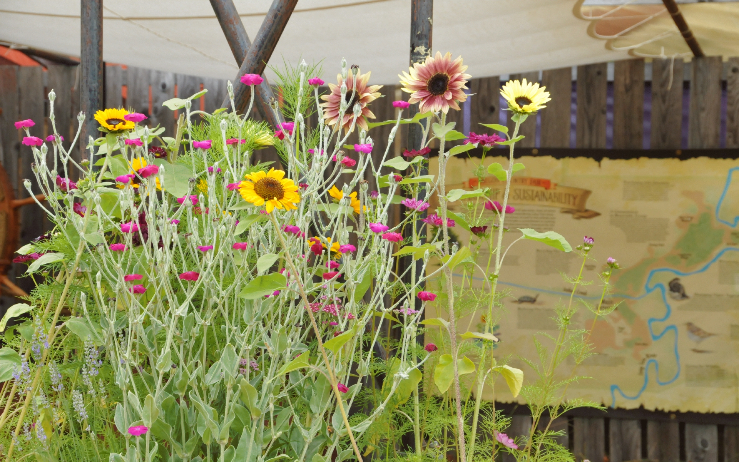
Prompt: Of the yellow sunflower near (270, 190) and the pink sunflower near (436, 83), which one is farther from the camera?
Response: The pink sunflower.

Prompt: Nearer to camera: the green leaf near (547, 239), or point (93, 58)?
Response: Closer: the green leaf near (547, 239)

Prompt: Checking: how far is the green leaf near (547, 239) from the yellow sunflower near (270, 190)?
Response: Around 22.5 inches.

